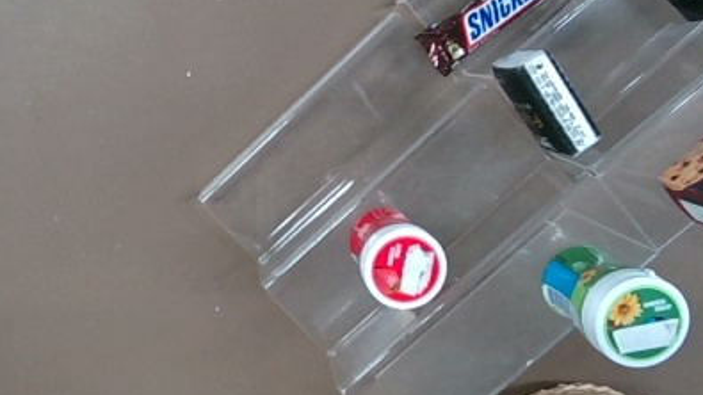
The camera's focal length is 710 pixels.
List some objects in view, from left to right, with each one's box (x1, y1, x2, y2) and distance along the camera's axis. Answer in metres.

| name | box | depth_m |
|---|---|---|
| red and white cup | [349, 208, 447, 310] | 0.406 |
| chocolate bar | [493, 50, 600, 157] | 0.433 |

